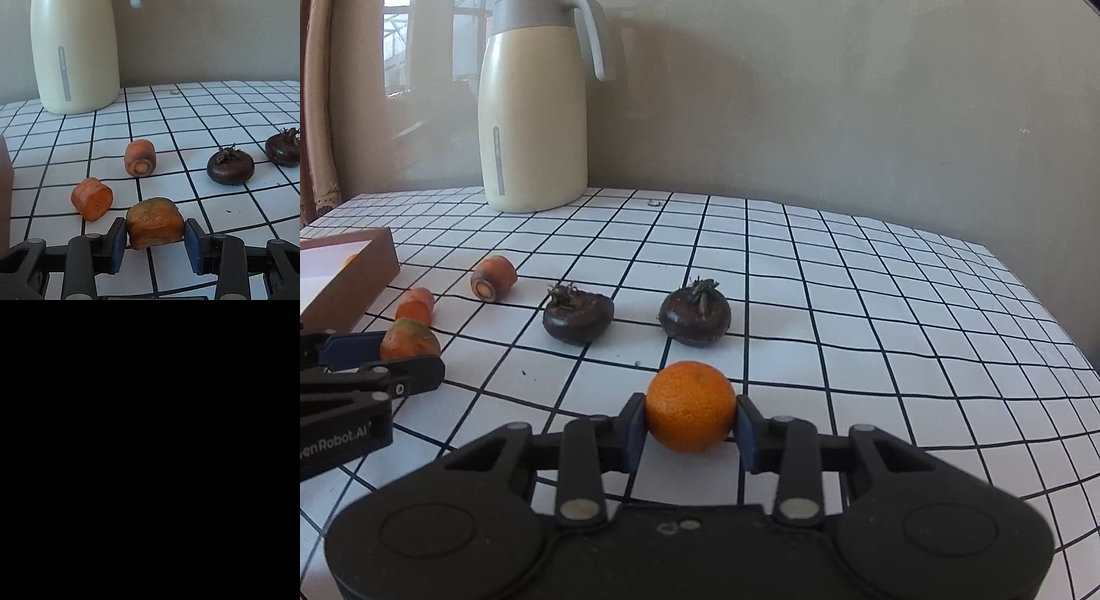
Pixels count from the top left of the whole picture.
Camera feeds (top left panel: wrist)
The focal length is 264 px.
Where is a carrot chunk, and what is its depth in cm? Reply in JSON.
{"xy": [154, 228], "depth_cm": 13.7}
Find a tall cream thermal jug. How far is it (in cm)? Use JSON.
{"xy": [74, 38], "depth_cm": 31.5}
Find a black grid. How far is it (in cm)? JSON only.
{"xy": [262, 115], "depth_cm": 35.7}
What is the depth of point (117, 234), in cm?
11.8
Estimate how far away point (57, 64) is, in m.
0.327
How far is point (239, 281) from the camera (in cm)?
6.9
